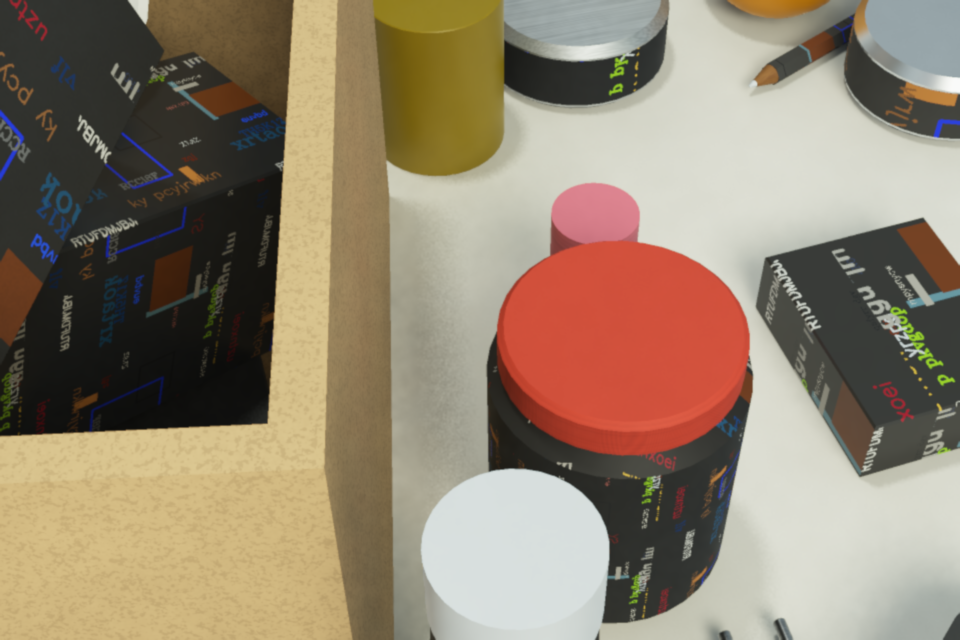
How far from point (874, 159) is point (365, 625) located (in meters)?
0.377

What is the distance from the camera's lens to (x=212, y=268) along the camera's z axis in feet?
1.451

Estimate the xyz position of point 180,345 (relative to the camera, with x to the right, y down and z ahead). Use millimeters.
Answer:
(-95, 8, 454)

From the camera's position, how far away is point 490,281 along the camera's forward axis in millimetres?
582

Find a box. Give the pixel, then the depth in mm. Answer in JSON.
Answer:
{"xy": [873, 339], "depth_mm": 520}

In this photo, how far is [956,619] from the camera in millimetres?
435

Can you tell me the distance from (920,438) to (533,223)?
18.4cm

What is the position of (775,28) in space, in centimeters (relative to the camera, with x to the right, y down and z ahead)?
(14.2, -14.0, 68.9)

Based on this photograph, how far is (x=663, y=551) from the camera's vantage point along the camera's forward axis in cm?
44.4

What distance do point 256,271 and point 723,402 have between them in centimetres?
15.6

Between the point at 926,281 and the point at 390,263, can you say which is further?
the point at 390,263

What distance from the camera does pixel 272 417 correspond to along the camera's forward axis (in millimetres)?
261

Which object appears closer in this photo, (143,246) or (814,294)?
(143,246)

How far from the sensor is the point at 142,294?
0.424 m

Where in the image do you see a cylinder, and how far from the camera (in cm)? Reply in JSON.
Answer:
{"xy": [441, 82], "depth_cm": 58.5}

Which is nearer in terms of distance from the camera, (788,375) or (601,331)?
(601,331)

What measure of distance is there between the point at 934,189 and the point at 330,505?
42.5cm

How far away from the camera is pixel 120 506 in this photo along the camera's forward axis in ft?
0.849

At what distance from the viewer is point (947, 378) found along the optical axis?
0.507m
